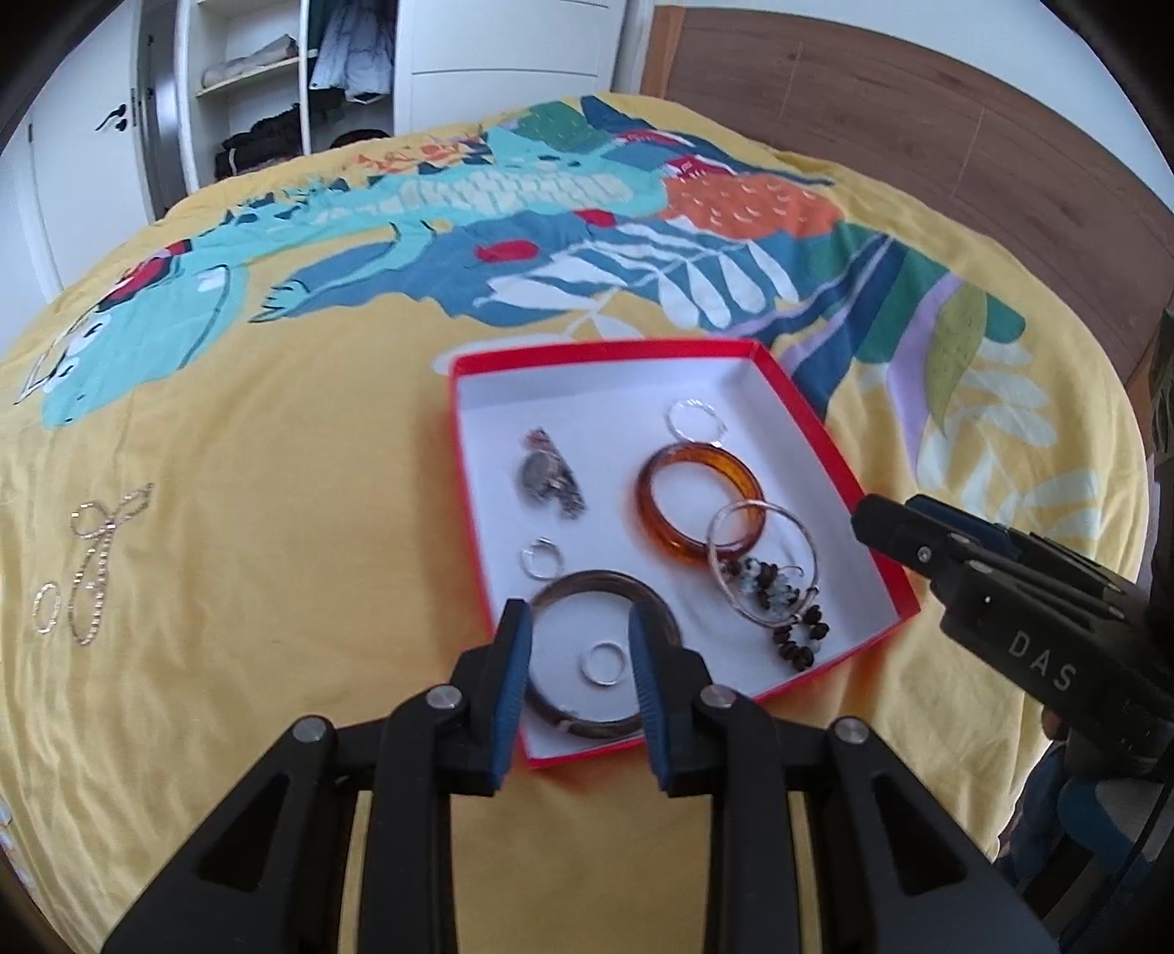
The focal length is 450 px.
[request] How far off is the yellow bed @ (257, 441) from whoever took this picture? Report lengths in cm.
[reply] Depth: 22.7 centimeters.
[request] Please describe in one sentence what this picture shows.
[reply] A gripper is positioned over a shallow, red-rimmed box holding bangles, rings and other jewellery, which rests on a yellow bedspread with a colourful pattern, while a few more pieces of jewellery lie on the fabric to the left.
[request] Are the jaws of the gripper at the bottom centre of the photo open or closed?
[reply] The jaws of the gripper are open.
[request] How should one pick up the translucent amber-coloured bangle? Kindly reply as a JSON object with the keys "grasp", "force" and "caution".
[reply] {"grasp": "Pinch one side of the band, away from the thin hoop that overlaps it.", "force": "gentle", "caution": "Lift slowly, so that the overlapping hoop and the nearby beads are not dragged along."}
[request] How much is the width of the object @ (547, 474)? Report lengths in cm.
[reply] Just about 2.9 centimeters.
